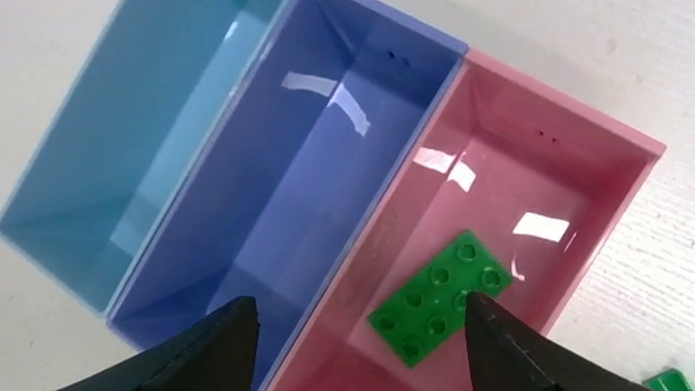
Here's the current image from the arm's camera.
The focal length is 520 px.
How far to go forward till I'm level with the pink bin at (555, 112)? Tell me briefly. 7.0 cm forward.
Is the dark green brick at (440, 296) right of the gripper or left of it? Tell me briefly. Right.
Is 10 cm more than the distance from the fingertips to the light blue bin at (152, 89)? No
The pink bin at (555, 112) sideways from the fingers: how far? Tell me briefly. From here, 6.8 cm right.
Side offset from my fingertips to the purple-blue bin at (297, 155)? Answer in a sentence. It comes to 3.7 cm left.
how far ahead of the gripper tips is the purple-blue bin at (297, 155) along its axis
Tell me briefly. Around 12.8 cm forward.
